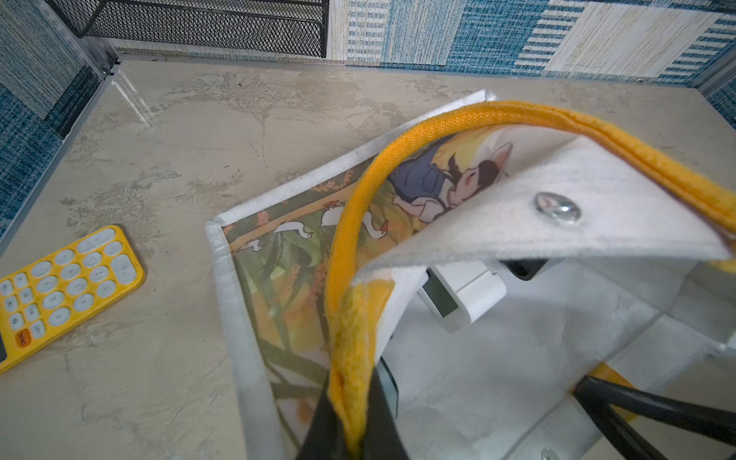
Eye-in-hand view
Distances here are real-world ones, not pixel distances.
distance between pixel (536,75) and pixel (66,156):
815 millimeters.
estimated depth of pixel (361,425):
65 millimeters.
Euclidean pixel (219,132)–pixel (225,101):
68 millimeters.
more distant: pixel (460,146) or pixel (225,101):
Pixel (225,101).
pixel (66,156) vs pixel (536,75) farther:
Pixel (536,75).
camera depth of pixel (219,132):
385 millimeters.
distance camera to pixel (82,343):
248 millimeters.
